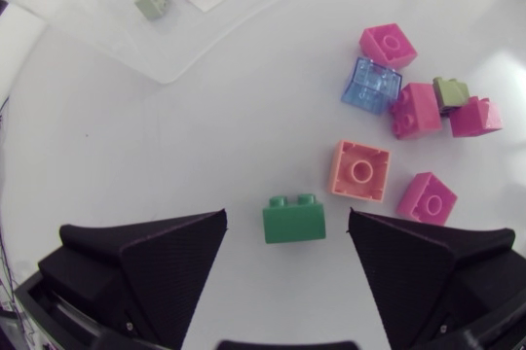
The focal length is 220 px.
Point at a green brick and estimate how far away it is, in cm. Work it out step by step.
Position in the image: (295, 219)
Opposite edges: (263, 221), (324, 215)
Apparent size = √((324 - 263)² + (221 - 215)²) = 61 px
True size ≈ 2.9 cm
Distance = focal length · true size / apparent size = 220 · 2.9 / 61 = 10.5 cm
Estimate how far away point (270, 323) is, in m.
0.13
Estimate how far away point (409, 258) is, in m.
0.06
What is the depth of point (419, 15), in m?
0.16
